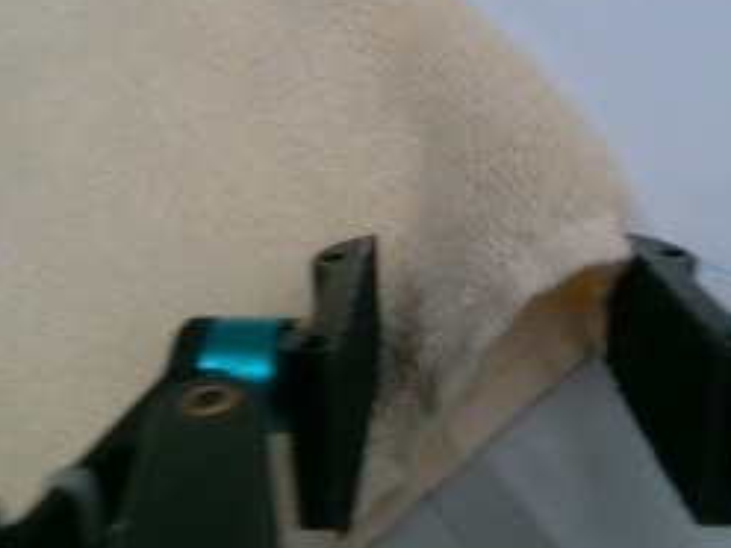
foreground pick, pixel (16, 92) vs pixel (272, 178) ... pixel (272, 178)
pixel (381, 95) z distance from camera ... 0.125m
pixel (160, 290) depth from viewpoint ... 0.111m
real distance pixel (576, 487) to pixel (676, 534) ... 0.016m
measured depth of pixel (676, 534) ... 0.091m
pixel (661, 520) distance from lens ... 0.092m
